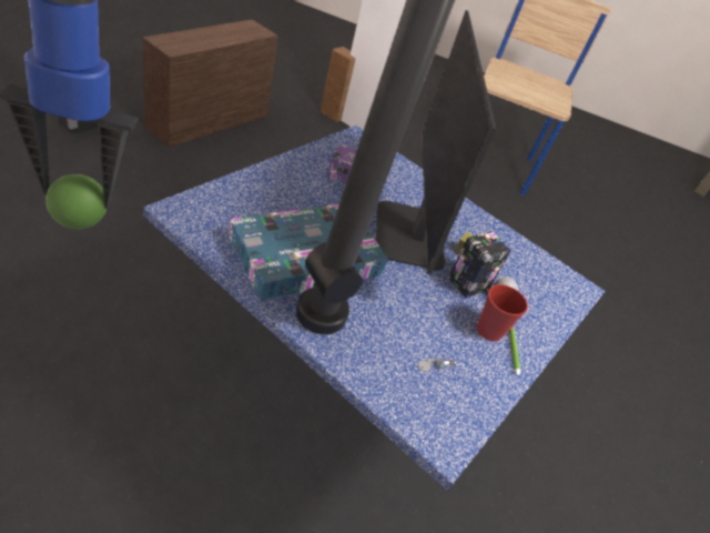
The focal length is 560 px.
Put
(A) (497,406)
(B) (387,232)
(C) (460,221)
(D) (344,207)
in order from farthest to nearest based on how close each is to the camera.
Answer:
(C) (460,221)
(B) (387,232)
(A) (497,406)
(D) (344,207)

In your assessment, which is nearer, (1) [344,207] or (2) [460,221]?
(1) [344,207]

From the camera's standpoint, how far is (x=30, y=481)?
1393 mm

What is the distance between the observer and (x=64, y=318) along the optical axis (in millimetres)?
1744

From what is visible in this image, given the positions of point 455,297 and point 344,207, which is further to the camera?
point 455,297

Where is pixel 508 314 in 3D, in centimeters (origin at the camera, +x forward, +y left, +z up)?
(111.3, -30.6, -9.6)

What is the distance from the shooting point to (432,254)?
109.3 cm

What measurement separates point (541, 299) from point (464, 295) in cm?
20.5

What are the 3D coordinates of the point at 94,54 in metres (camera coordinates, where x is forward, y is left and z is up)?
(0.571, 0.260, 0.212)

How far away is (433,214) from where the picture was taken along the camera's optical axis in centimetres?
115.7

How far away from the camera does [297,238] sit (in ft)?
3.950

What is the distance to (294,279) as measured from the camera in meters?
1.126

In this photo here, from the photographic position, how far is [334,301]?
1.042m

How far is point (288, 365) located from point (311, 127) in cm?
147.9

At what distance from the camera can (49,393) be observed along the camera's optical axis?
1.562 metres

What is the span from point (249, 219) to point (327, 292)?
306 mm

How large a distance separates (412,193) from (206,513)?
0.976 metres
